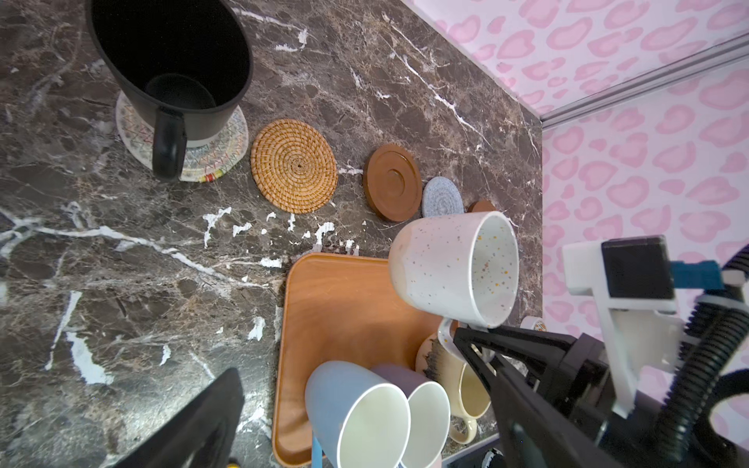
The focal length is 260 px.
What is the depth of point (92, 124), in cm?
22.1
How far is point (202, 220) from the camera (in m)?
0.261
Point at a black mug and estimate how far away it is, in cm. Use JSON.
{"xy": [175, 51], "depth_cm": 22.3}
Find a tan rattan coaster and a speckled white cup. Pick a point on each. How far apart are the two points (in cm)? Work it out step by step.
Tan rattan coaster: at (292, 160), depth ≈ 31.1 cm
Speckled white cup: at (453, 254), depth ≈ 20.2 cm
Difference in the image plane ≈ 18.2 cm
Depth difference = 31.1 - 20.2 = 10.9 cm
Straight-line distance = √(difference in the image plane² + depth difference²) = √(18.2² + 10.9²) = 21.2 cm
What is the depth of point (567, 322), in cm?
68.4
